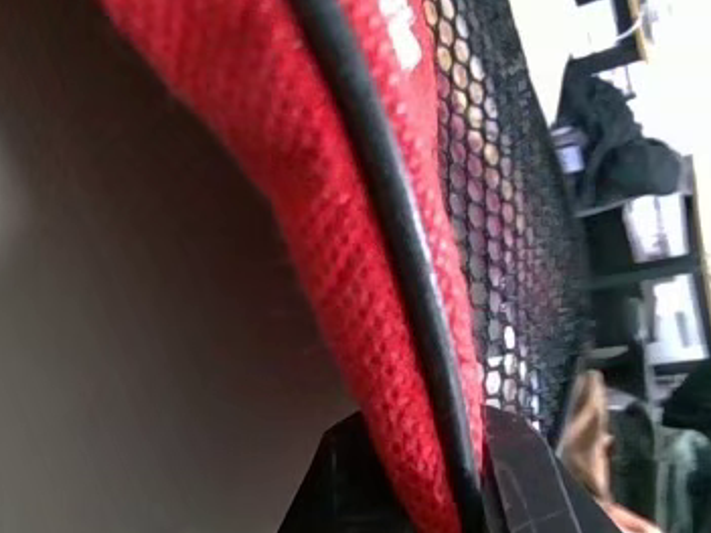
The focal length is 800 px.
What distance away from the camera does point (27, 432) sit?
0.09 metres

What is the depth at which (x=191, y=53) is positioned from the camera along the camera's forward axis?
0.203 ft

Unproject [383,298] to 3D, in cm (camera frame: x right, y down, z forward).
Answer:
(0.2, 0.3, 6.4)

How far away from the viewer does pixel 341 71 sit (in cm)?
6.0

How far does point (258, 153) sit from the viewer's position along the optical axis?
0.06 metres

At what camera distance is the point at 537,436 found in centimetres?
7.6

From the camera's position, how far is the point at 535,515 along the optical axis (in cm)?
6.6

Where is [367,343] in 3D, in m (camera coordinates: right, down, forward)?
(0.001, 0.006, 0.065)

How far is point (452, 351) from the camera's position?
0.07 meters

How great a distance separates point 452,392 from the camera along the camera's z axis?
6.7cm

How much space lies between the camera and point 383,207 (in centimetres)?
6.2
